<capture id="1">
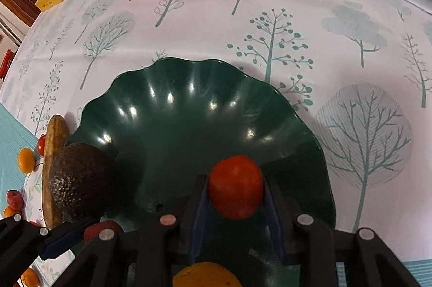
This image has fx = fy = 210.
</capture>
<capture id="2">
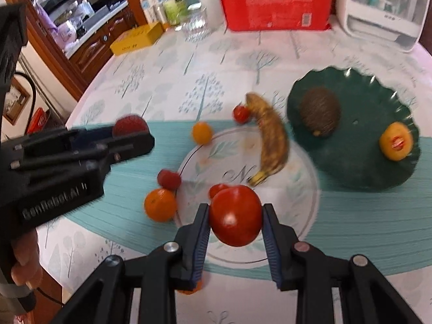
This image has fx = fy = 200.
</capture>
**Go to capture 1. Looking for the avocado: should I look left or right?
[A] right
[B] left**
B

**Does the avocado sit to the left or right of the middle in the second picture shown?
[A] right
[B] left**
A

